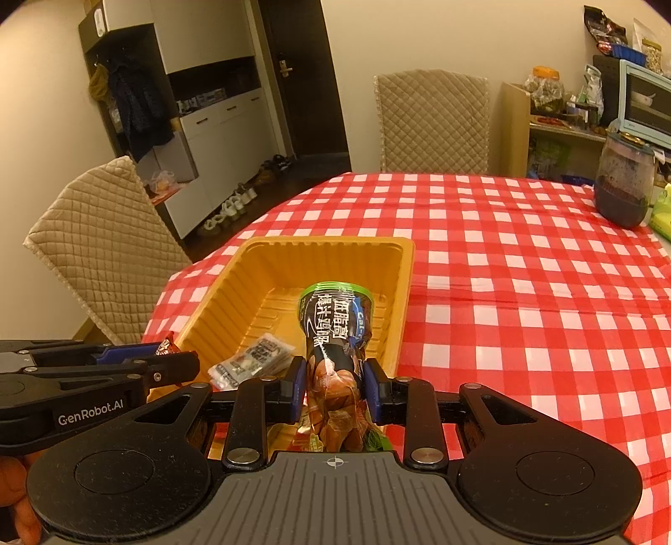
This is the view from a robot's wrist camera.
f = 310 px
(1) Can you estimate how far the spot at column 438, row 37 is from the spot at column 184, row 71? I need it in inches.
Solution: Approximately 73.0 inches.
(2) Quick one: the spot at column 156, row 234 nearer the lens than the spot at column 184, row 71?
Solution: yes
(3) Under 18 inches from the camera, the spot at column 438, row 37?
Solution: no
(4) As seen in the photo, which lies farther from the camera: the spot at column 437, row 383 or the spot at column 406, row 79?
Solution: The farther one is the spot at column 406, row 79.
